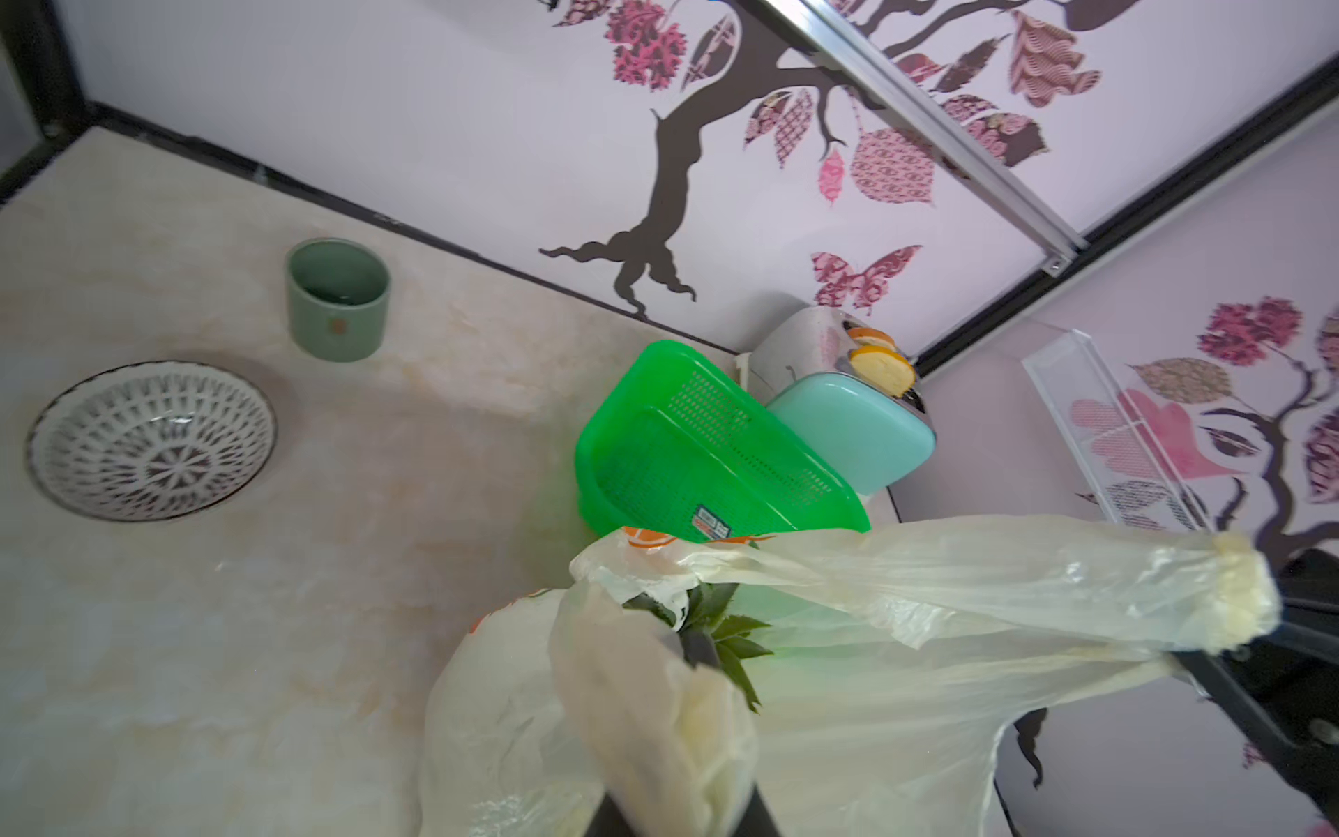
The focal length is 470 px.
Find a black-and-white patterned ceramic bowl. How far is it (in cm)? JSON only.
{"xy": [155, 437], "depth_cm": 34.2}
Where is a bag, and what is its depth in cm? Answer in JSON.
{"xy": [946, 626], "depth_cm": 23.6}
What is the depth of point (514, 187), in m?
0.590
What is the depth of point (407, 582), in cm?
39.7
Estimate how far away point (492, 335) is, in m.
0.573
